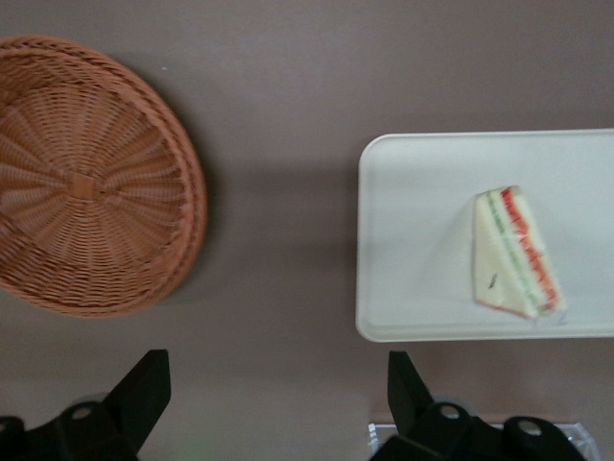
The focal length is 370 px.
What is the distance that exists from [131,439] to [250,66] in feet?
1.204

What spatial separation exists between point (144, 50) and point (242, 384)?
0.437m

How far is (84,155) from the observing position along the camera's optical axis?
16.29 inches

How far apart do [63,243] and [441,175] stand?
457 mm

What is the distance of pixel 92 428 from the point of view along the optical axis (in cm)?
9.6

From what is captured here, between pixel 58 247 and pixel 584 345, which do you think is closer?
pixel 58 247

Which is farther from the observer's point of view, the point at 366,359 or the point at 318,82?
the point at 366,359

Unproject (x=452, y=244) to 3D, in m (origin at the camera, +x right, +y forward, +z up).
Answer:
(0.174, 0.452, -0.011)

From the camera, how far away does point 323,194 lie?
1.431 ft

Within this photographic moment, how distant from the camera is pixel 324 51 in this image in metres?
0.386

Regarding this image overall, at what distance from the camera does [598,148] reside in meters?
0.413

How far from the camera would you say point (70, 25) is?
0.381m

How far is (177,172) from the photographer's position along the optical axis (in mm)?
416

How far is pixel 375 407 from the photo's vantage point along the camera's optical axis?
1.772 feet

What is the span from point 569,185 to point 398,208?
19.8 centimetres

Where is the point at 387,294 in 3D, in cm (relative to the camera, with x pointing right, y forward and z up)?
(9.9, 47.6, -7.5)

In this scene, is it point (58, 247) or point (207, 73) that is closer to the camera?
point (207, 73)
